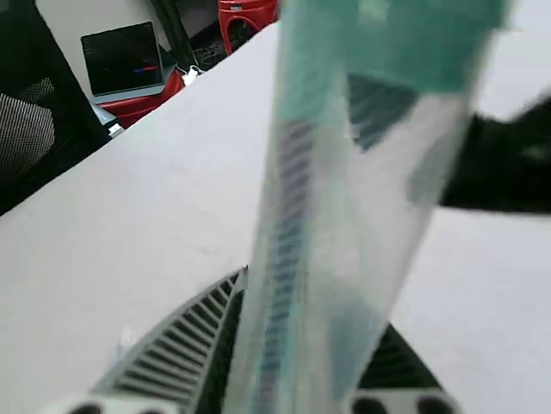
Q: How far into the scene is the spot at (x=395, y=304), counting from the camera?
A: approximately 26.6 centimeters
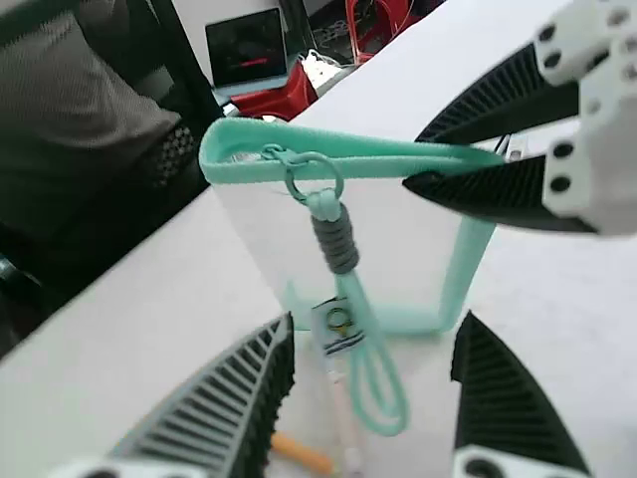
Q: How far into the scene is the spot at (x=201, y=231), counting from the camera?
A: approximately 52.7 centimeters
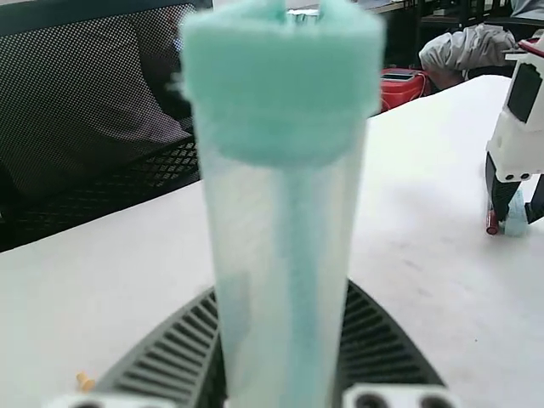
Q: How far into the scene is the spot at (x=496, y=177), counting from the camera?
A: approximately 30.5 centimeters
